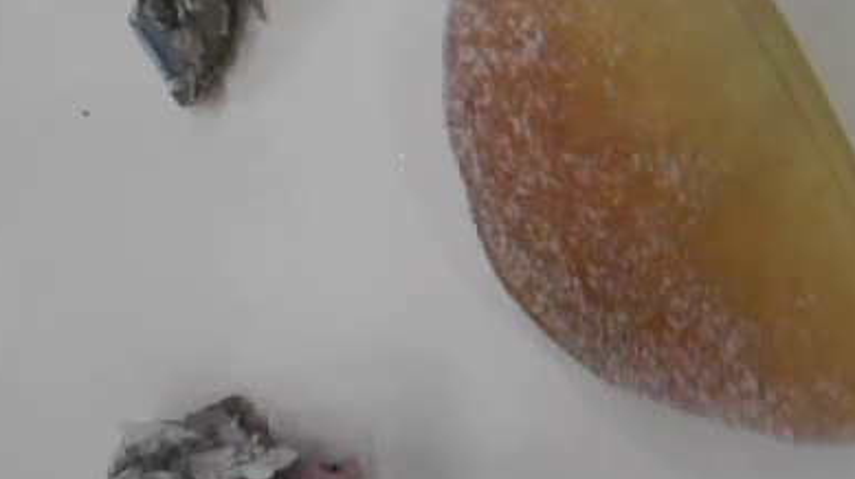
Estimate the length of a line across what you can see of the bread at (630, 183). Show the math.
True span ≈ 6.3 cm
Endpoints: (490, 260), (818, 81)
Apparent span = √((818 - 490)² + (260 - 81)²) = 374 px
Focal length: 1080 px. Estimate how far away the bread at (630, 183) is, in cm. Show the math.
Distance from the camera = focal length · true span / apparent span = 1080 · 6.3 / 374 = 18.2 cm
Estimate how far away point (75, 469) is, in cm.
25.7
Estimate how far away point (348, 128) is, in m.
0.243
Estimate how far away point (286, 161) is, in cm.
24.6
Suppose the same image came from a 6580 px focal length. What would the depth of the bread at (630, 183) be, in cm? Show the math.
Distance from the camera = focal length · true span / apparent span = 6580 · 6.3 / 374 = 110.8 cm
